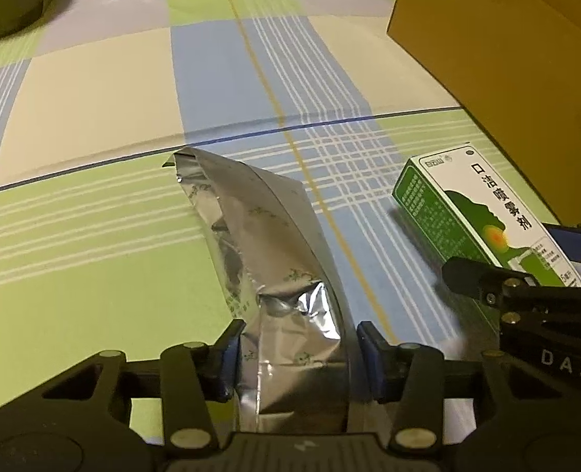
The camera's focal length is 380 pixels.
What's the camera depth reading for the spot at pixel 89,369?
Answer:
about 8.4 centimetres
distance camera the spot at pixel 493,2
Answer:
about 23.3 centimetres
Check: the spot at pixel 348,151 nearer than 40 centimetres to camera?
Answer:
yep
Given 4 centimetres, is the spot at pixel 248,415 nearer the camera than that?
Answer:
nope
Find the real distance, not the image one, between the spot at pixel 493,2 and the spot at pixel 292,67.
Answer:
about 18.0 centimetres
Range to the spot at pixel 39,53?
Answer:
about 29.0 centimetres
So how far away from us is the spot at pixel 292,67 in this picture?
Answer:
about 30.9 centimetres
